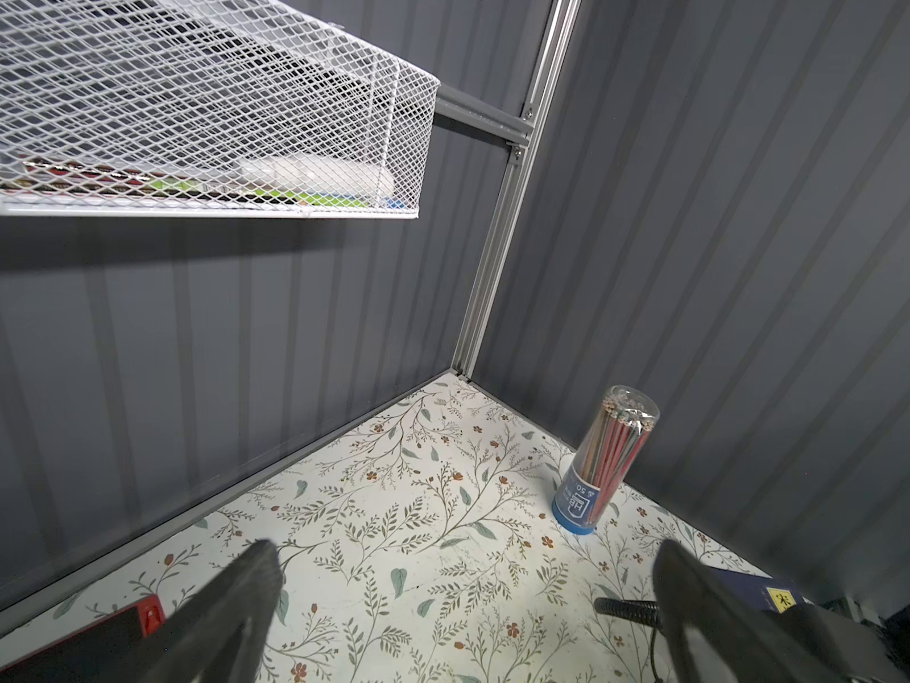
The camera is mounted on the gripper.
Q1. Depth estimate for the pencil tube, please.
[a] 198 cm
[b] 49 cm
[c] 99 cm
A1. b

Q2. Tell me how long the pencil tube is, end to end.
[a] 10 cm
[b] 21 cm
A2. b

